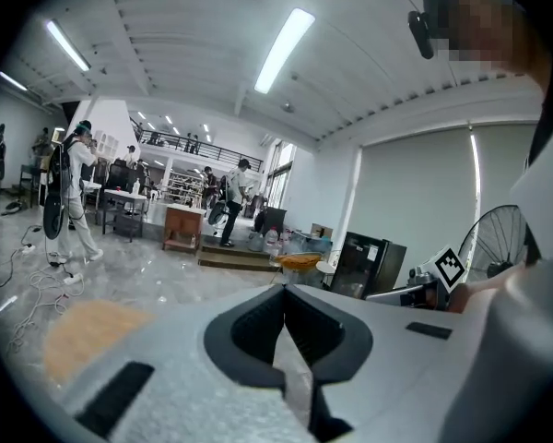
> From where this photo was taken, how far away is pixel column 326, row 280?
Depth: 2124 mm.
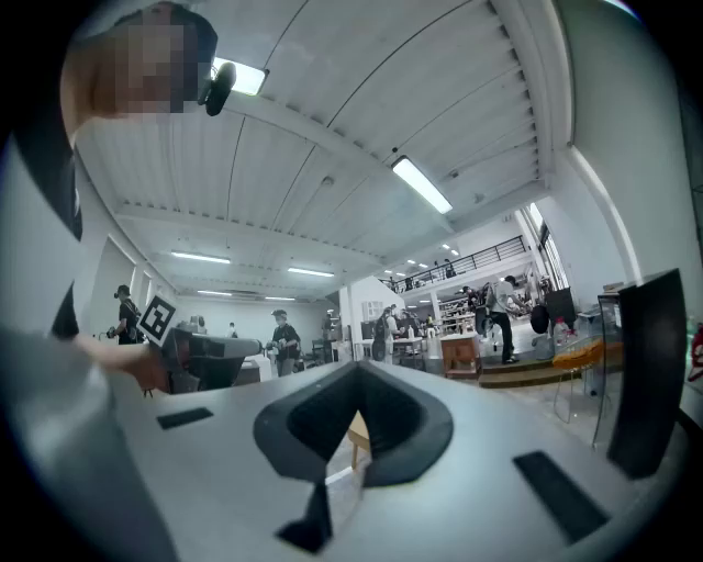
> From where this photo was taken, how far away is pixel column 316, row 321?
Depth: 5676 mm.
